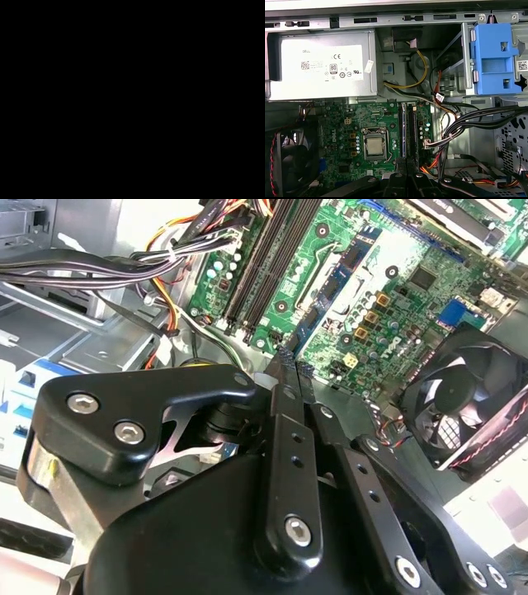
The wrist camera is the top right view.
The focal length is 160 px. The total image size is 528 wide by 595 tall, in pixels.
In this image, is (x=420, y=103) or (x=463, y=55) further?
(x=420, y=103)

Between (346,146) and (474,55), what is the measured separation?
0.282m

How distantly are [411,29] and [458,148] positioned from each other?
27.0cm

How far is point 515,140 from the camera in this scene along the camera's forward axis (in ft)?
0.991

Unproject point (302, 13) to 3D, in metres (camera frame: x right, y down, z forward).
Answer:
(-0.105, -0.097, 0.180)

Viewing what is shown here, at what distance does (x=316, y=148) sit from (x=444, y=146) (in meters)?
0.220

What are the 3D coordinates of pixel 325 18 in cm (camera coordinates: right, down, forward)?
(-8.0, -9.4, 18.6)

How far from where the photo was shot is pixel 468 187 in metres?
0.094

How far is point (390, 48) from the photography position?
0.327m

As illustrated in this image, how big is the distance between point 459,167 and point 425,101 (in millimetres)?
160

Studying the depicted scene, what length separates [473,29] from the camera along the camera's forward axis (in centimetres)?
19.1

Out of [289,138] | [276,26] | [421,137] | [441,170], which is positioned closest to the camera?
[276,26]

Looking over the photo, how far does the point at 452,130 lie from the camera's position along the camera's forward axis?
0.902ft

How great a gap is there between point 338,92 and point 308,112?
0.440 ft

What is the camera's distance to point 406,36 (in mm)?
196

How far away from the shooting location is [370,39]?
0.195 m

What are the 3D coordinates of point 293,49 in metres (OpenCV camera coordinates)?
(-0.123, -0.061, 0.195)

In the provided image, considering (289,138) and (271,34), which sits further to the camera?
(289,138)

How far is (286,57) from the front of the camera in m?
0.195

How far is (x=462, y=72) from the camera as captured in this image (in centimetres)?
29.1

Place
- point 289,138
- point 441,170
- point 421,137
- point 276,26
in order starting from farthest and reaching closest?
point 421,137
point 441,170
point 289,138
point 276,26

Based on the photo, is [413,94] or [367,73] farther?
[413,94]

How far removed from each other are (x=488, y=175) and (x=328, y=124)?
0.327 m
